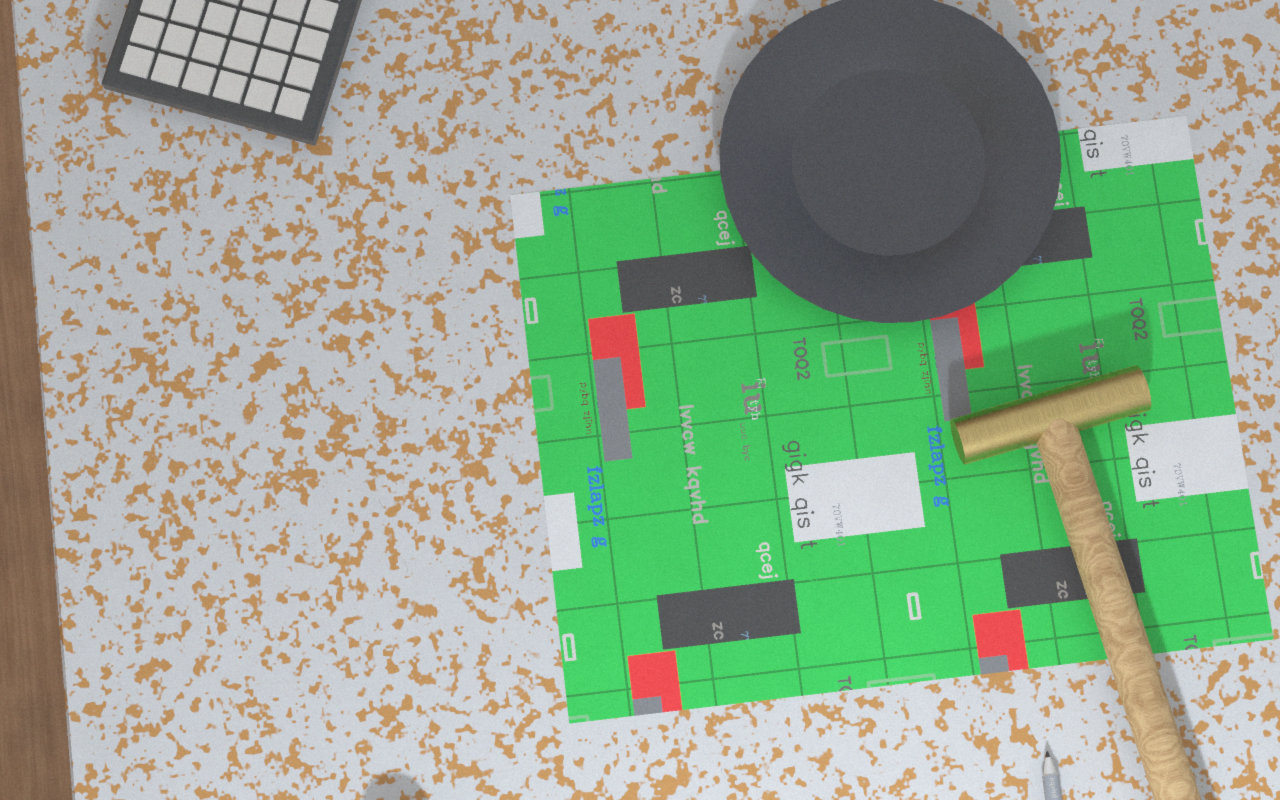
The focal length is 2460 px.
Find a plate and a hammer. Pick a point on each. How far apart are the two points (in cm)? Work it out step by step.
Plate: pixel (890, 159), depth ≈ 143.2 cm
Hammer: pixel (1094, 545), depth ≈ 136.6 cm
Gap in the image plane ≈ 24.5 cm
Depth gap = 143.2 − 136.6 = 6.6 cm
Total distance = √(gap in the image plane² + depth gap²) = √(24.5² + 6.6²) = 25.4 cm
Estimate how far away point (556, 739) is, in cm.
137.5
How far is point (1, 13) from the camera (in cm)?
234.8
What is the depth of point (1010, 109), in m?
1.429
